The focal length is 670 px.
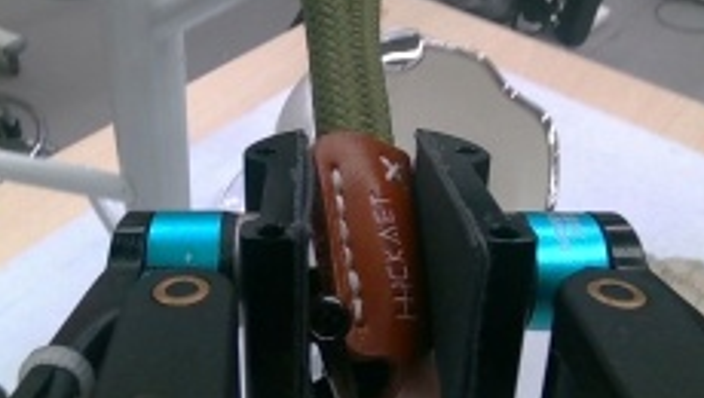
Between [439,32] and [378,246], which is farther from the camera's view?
[439,32]

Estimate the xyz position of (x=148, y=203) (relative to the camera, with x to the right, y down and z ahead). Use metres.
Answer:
(-0.058, 0.001, 0.186)

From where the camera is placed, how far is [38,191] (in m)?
0.39

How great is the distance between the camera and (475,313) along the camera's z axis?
7.6cm

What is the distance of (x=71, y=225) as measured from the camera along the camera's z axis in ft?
1.16

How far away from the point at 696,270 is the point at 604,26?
190.2 cm

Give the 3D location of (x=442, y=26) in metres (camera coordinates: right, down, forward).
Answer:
(0.083, -0.161, 0.621)

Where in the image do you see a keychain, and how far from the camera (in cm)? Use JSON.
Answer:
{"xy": [365, 261], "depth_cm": 8.8}

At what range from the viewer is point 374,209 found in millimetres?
91

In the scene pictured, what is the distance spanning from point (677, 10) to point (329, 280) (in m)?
2.47

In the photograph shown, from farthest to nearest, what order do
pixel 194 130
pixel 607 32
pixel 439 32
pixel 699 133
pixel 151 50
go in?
pixel 607 32 > pixel 439 32 > pixel 699 133 > pixel 194 130 > pixel 151 50

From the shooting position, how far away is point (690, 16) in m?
2.21

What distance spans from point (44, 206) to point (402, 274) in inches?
13.43

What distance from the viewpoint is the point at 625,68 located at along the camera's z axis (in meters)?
1.88

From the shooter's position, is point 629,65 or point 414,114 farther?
point 629,65

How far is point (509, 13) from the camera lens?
6.211 ft

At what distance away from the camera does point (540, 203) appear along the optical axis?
1.030 feet
